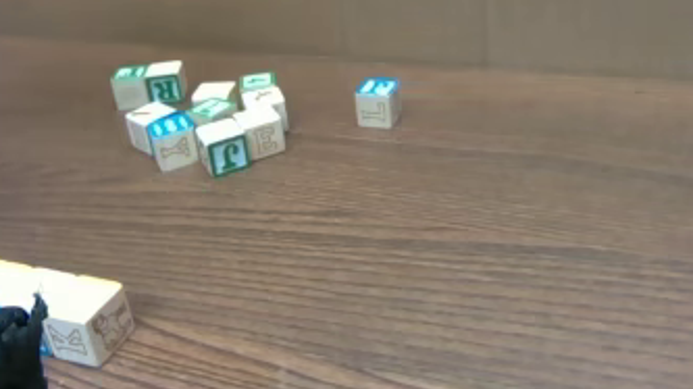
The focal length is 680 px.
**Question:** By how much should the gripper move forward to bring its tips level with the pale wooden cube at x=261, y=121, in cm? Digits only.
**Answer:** 38.6

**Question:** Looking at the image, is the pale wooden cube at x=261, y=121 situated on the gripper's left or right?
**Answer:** left

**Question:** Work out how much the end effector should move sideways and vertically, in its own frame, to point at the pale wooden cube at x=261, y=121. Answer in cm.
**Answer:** 10.5 left; 15.7 down

